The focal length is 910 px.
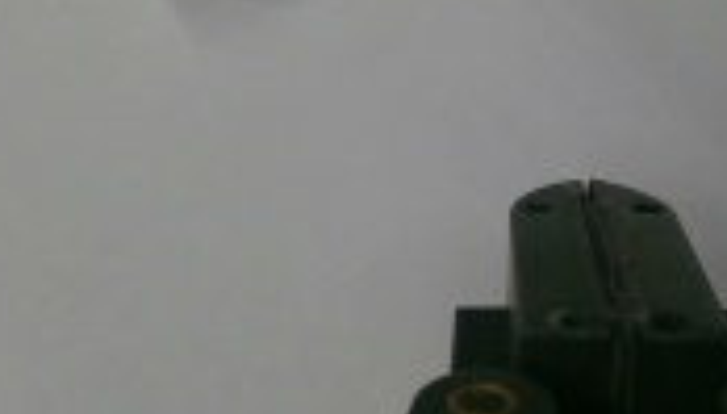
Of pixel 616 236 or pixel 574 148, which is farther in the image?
pixel 574 148

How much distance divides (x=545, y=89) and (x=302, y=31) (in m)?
0.046

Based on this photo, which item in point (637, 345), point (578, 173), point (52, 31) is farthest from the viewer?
point (52, 31)

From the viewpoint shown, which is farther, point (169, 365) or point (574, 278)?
point (169, 365)

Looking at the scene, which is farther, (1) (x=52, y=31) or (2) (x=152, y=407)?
(1) (x=52, y=31)

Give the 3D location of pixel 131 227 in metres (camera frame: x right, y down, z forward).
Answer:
(-0.038, 0.003, 0.157)

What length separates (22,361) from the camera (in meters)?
0.154

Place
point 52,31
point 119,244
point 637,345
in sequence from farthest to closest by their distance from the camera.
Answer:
point 52,31 > point 119,244 > point 637,345

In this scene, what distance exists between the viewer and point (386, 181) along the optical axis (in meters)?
0.144

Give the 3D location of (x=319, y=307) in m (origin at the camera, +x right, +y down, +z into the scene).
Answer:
(-0.006, 0.015, 0.140)

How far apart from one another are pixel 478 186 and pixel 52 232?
74mm

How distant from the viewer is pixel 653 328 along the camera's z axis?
0.072m

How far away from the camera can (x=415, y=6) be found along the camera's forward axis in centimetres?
15.6

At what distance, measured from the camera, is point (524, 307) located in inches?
3.06

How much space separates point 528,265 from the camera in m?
0.084

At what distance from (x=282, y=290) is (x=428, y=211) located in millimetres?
26

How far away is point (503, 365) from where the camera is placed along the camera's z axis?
81mm

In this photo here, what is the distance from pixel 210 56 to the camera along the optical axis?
16.6cm

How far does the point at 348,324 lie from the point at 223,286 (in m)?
0.022

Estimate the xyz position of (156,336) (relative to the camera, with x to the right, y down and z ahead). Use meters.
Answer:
(-0.032, 0.020, 0.148)

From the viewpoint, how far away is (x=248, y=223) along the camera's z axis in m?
0.150

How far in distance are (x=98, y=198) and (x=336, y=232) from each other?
0.044 meters
